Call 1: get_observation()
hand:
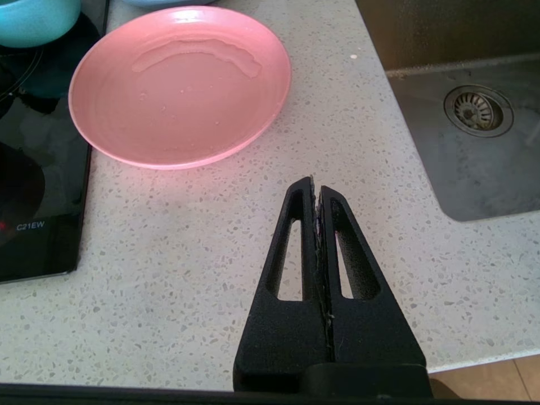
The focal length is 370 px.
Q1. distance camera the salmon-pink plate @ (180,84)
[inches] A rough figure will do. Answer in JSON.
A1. {"value_in": 15}

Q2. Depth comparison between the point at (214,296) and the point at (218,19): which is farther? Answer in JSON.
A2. {"value": "point at (218,19)"}

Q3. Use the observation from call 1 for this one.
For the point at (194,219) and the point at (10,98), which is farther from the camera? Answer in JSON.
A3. {"value": "point at (10,98)"}

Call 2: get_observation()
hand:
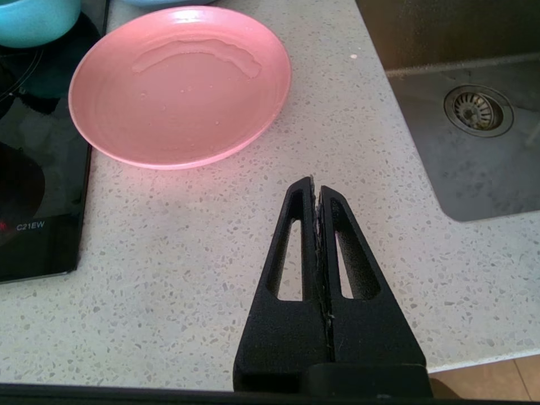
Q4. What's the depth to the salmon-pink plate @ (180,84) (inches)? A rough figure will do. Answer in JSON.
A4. {"value_in": 15}

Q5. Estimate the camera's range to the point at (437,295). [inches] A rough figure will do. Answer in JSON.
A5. {"value_in": 10}

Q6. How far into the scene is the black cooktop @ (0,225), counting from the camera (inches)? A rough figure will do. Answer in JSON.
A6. {"value_in": 12}

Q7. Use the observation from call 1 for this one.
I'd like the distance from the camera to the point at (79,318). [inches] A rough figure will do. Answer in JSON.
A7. {"value_in": 10}

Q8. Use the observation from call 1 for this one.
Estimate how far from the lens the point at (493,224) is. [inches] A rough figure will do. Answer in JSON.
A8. {"value_in": 11}

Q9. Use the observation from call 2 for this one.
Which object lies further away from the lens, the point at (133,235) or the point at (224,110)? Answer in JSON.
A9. {"value": "point at (224,110)"}

